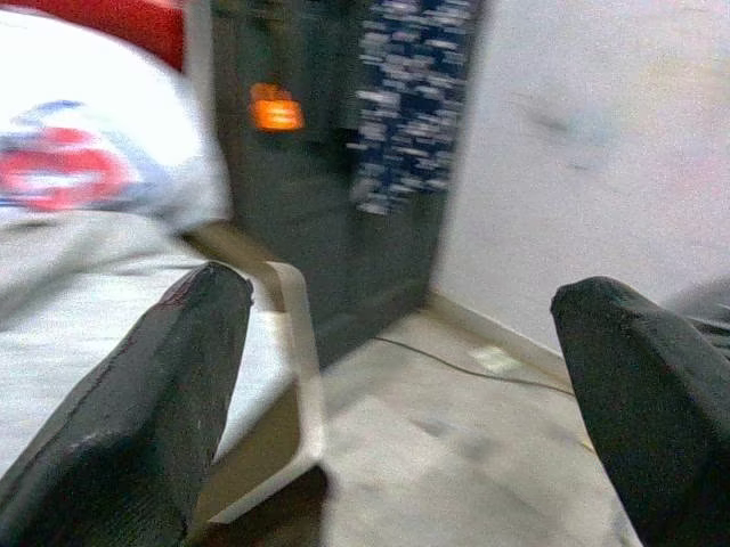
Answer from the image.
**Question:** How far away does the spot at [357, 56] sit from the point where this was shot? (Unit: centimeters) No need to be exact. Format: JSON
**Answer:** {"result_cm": 85}

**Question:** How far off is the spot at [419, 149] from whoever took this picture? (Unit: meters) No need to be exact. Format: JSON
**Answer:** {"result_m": 1.08}

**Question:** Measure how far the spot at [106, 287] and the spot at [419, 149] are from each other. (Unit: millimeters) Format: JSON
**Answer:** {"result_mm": 875}

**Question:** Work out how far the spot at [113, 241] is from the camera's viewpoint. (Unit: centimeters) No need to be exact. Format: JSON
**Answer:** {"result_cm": 34}

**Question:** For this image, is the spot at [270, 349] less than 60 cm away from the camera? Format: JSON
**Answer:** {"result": true}

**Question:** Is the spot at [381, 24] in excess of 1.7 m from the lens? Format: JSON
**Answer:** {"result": false}

